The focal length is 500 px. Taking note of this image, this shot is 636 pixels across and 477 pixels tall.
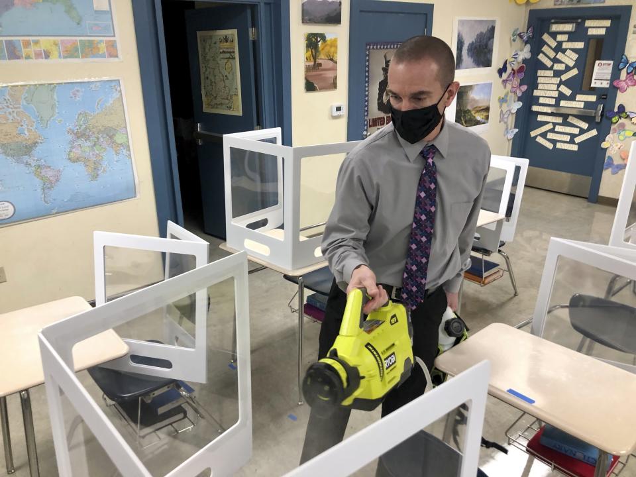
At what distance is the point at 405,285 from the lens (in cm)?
150

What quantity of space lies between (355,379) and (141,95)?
2.75 m

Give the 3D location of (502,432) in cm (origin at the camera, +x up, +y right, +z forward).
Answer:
(-86, 82, 224)

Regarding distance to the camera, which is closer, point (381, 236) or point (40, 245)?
point (381, 236)

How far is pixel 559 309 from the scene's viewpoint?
1824 millimetres

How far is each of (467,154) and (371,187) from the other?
33cm

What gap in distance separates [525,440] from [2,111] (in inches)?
120

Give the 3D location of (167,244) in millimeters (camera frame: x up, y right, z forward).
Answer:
(-22, -531, 1780)

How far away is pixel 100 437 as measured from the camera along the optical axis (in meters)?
0.75

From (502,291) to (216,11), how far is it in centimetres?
299

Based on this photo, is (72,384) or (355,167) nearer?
(72,384)

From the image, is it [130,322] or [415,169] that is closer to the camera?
[130,322]

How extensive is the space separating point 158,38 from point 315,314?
6.47ft

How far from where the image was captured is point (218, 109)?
4.20 m

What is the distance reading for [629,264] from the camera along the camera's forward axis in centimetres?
154

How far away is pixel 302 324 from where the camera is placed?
8.00ft

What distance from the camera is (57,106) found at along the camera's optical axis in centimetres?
283

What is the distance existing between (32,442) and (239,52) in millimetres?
2978

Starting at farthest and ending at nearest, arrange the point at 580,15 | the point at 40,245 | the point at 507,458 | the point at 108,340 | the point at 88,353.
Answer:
the point at 580,15 → the point at 40,245 → the point at 507,458 → the point at 88,353 → the point at 108,340

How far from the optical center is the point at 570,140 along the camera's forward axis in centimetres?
576

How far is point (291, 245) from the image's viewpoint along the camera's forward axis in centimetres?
230

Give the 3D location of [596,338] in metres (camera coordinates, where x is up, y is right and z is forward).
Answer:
(-0.39, 1.10, 1.98)

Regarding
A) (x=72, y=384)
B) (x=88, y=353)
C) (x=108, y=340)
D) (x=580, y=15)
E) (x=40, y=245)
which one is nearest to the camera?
(x=72, y=384)
